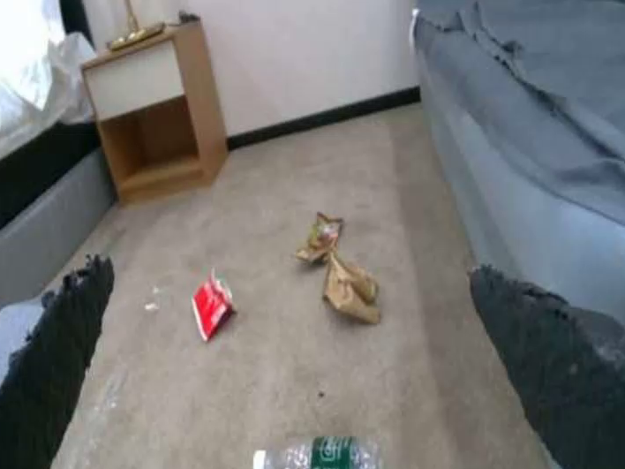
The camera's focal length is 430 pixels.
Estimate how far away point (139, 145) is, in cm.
194.9
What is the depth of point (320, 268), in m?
1.04
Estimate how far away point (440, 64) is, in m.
0.90
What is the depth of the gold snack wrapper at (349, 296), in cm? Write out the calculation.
Real span ≈ 8.8 cm
Opposite edges: (340, 311), (365, 271)
Span in pixels = √((365 - 340)² + (311 - 271)²) = 47 px
Depth = focal length · real span / span in pixels = 430 · 8.8 / 47 = 80.5 cm
